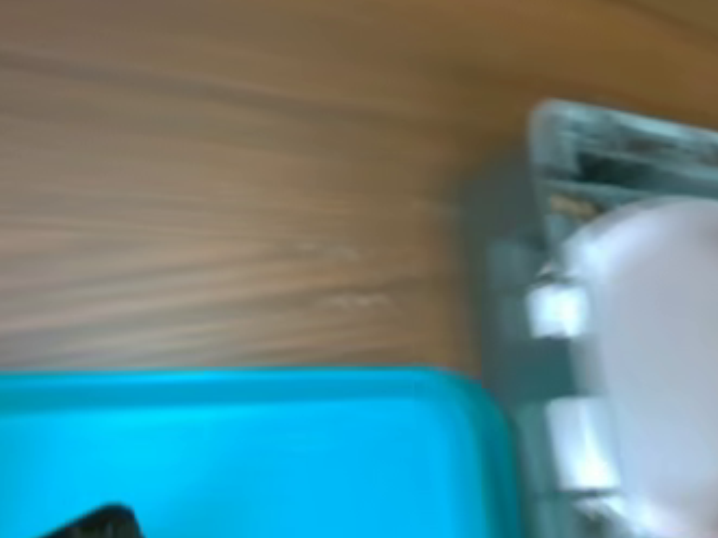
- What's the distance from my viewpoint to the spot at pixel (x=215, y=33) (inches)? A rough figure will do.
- ~18 in
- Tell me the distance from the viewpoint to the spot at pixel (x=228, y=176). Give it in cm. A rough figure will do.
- ~42 cm
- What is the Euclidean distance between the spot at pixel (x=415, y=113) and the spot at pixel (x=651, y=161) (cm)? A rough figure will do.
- ~17 cm
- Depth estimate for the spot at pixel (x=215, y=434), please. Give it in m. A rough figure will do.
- ~0.37 m
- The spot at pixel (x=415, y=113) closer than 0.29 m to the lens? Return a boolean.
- False
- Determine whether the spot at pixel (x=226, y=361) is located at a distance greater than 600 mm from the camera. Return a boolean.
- False
